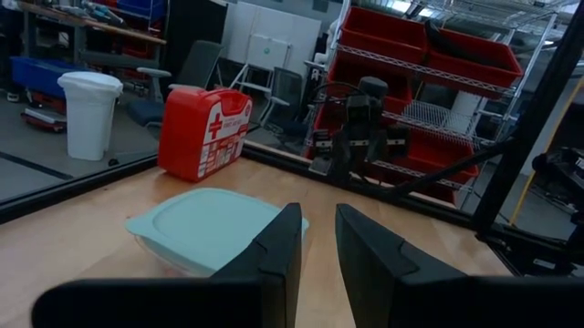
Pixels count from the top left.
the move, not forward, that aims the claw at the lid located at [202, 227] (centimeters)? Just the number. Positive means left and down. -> [10.6, 10.9]
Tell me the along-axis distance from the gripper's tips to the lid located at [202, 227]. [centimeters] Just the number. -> 17.1
